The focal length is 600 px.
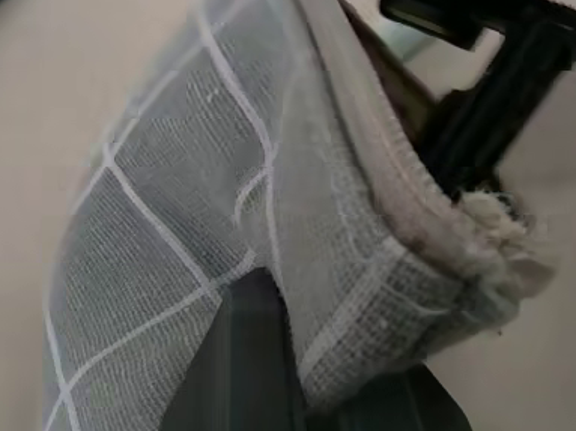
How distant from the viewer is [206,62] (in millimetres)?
121

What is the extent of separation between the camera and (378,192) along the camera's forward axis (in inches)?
2.48

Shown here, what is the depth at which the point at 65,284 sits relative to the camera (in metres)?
0.12

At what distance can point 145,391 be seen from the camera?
0.318 feet

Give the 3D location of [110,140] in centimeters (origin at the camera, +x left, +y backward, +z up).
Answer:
(3.9, -13.0, 1.7)

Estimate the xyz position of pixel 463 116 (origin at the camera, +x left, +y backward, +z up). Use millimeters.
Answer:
(-35, -124, 20)

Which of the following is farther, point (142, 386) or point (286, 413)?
point (142, 386)

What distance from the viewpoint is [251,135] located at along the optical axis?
106 millimetres

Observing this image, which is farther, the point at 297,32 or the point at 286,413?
the point at 297,32

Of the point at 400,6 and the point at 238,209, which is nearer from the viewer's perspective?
the point at 238,209

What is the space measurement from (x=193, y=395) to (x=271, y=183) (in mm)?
41

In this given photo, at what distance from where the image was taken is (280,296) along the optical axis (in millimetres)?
76

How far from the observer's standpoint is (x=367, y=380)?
0.07m

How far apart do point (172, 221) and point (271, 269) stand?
3.4 cm

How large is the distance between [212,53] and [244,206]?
0.04 meters

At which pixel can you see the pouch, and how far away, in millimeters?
[206, 223], 109 millimeters

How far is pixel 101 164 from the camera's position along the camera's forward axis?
128mm

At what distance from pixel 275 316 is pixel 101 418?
47mm
